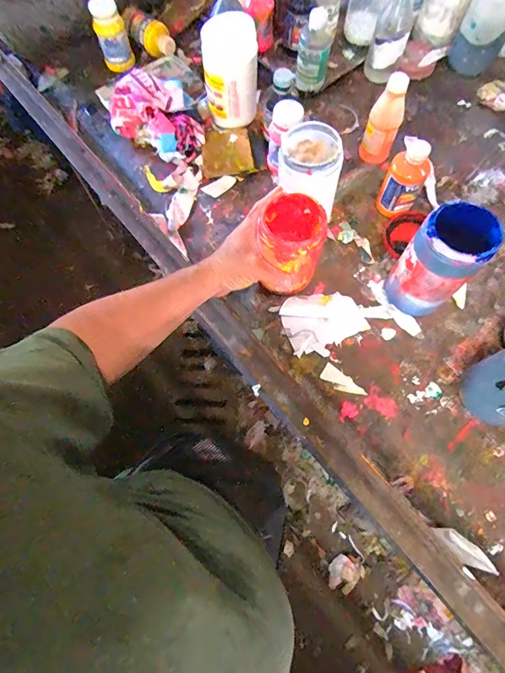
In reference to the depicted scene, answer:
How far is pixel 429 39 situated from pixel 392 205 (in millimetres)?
482

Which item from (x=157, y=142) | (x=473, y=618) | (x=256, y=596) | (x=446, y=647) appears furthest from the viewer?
(x=446, y=647)

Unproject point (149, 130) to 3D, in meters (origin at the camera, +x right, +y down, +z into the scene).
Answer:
(-0.197, -0.395, 0.706)

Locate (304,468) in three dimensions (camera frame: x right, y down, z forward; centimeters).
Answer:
(20.0, 51.0, 142.7)

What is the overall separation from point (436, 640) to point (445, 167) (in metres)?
1.456

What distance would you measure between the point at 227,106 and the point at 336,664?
170.0 cm

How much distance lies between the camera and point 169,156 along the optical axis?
70.2cm

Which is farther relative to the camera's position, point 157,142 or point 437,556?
point 157,142

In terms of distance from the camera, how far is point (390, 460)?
0.530 meters

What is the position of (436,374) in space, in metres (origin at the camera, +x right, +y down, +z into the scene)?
(0.281, 0.059, 0.563)

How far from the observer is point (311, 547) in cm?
130.0

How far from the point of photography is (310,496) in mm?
1401

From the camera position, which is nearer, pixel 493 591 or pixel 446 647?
pixel 493 591

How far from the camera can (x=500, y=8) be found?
698 millimetres

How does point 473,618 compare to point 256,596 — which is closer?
point 256,596

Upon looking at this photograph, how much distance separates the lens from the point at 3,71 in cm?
88.8

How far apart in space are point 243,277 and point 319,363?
179 millimetres

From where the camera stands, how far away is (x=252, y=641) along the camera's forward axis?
1.040 ft

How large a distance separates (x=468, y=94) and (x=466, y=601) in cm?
92.5

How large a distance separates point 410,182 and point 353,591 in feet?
4.450

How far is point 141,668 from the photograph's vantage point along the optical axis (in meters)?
0.208

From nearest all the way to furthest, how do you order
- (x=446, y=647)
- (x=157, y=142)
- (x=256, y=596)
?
(x=256, y=596), (x=157, y=142), (x=446, y=647)

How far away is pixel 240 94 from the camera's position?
26.77 inches
